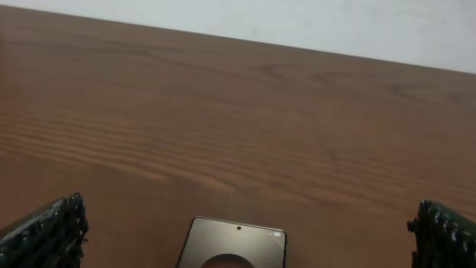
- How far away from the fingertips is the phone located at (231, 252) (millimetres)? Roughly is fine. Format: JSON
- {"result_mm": 185}
